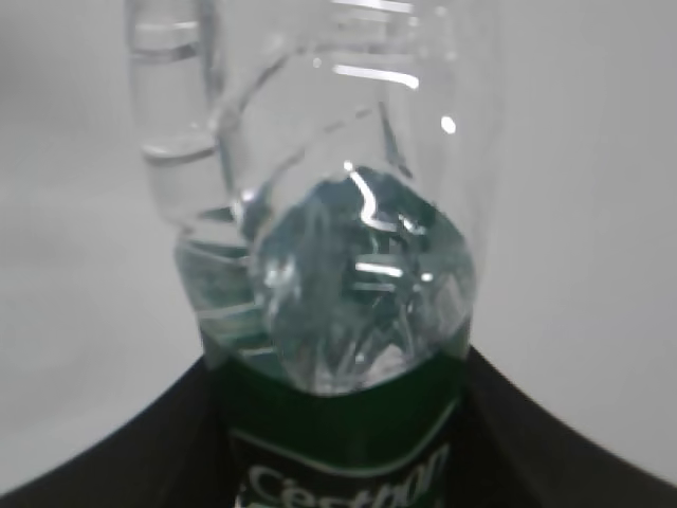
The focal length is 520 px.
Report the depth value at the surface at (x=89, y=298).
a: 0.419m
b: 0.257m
b: 0.257m
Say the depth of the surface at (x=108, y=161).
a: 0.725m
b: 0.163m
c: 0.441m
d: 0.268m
d: 0.268m
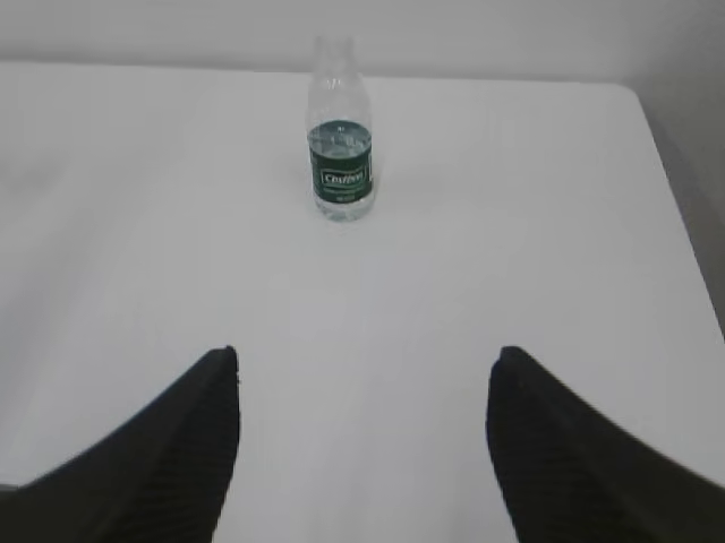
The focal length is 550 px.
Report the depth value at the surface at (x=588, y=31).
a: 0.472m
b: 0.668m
b: 0.668m
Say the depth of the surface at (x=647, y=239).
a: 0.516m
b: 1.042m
a: 0.516m
